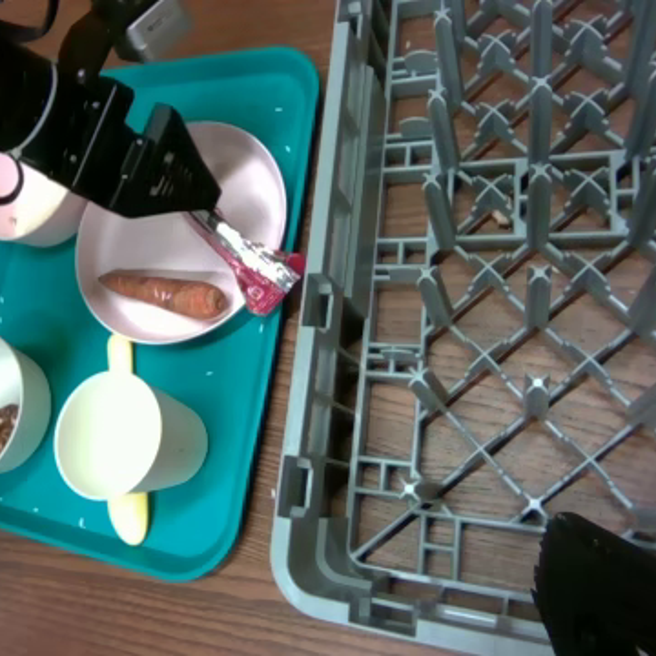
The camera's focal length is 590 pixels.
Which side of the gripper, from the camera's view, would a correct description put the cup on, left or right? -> Left
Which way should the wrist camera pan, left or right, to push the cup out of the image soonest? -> Right
